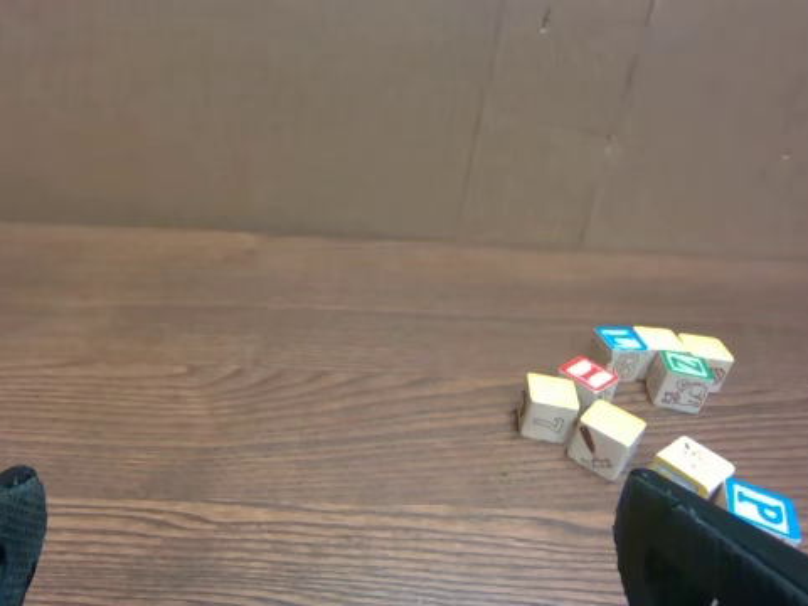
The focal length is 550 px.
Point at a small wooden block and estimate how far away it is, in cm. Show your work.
Location: (608, 435)
Edge pixels: (590, 468), (620, 410)
Apparent size = √((620 − 590)² + (468 − 410)²) = 65 px
Physical size ≈ 4.0 cm
Depth = focal length × physical size / apparent size = 550 × 4.0 / 65 = 33.8 cm
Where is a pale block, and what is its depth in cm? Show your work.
Location: (547, 413)
Edge pixels: (542, 440), (556, 378)
Apparent size = √((556 − 542)² + (440 − 378)²) = 64 px
Physical size ≈ 4.1 cm
Depth = focal length × physical size / apparent size = 550 × 4.1 / 64 = 35.2 cm
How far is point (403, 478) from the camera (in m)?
0.318
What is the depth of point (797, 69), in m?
0.535
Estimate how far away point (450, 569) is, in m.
0.269
